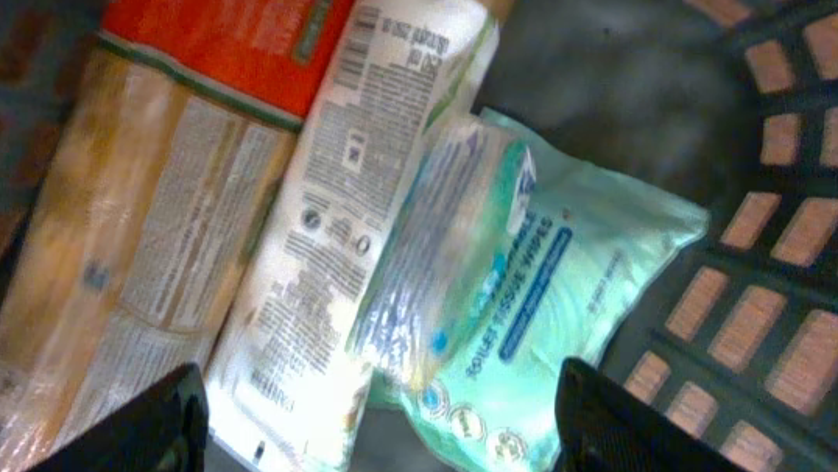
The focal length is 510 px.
[request] If the gripper were to line up with the green wipes pack near column 606, row 229, would it shift left or right?
[reply] right
[request] What's the spacing between the jaw tips and the basket near column 745, row 351? Answer in cm.
[reply] 12.3
[request] How far is the green wipes pack near column 606, row 229 in front of your fingers, counting only the direction they point? Answer in cm.
[reply] 7.8
